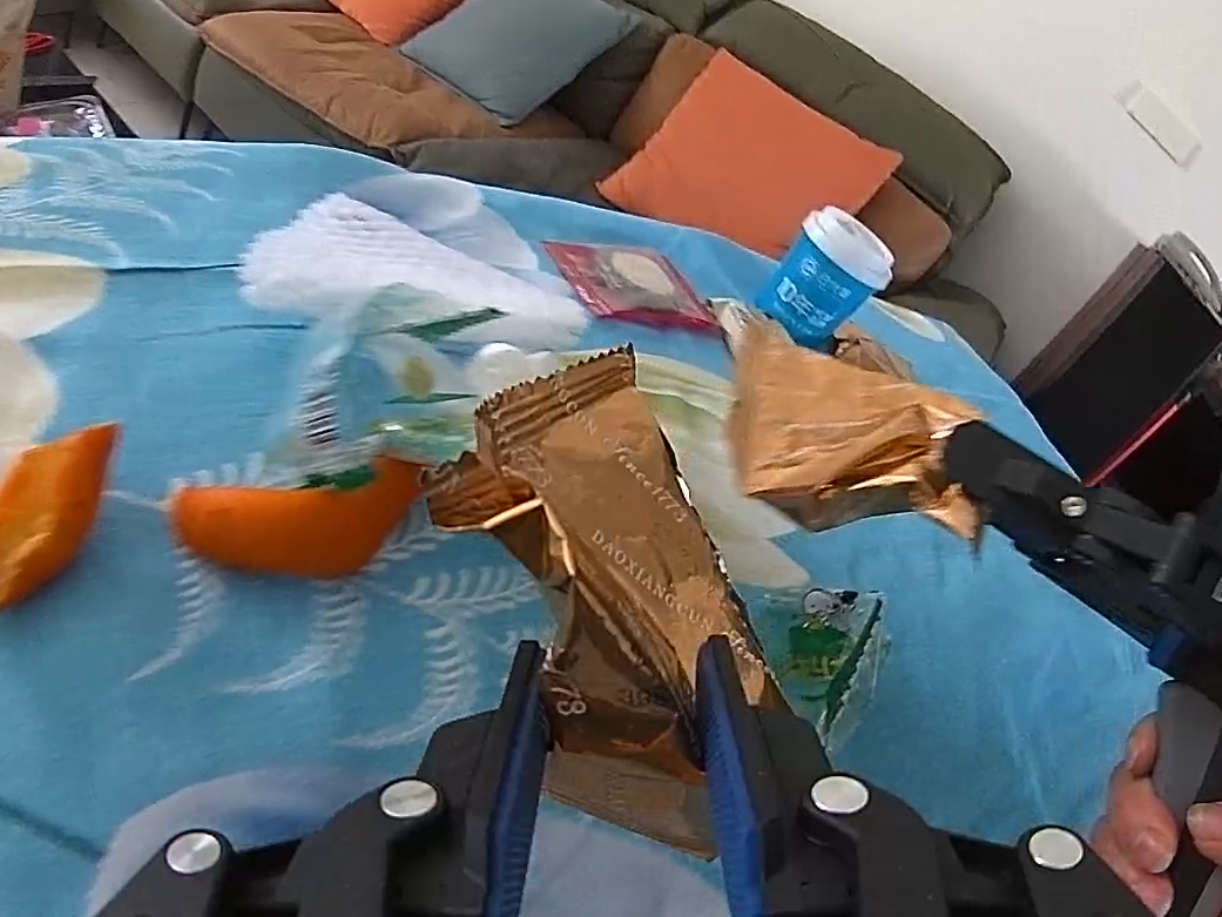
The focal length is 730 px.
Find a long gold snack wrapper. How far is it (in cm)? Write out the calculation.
Position in the image: (832, 440)
Edge pixels: (819, 530), (883, 373)
Size in the image = √((883 - 819)² + (530 - 373)²) = 170 px
Physical size ≈ 5.3 cm
Depth = focal length · physical size / size in the image = 730 · 5.3 / 170 = 22.8 cm
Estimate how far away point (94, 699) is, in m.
0.119
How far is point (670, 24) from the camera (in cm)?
135.5
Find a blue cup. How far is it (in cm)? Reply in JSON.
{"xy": [838, 260], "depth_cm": 37.8}
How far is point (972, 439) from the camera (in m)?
0.184
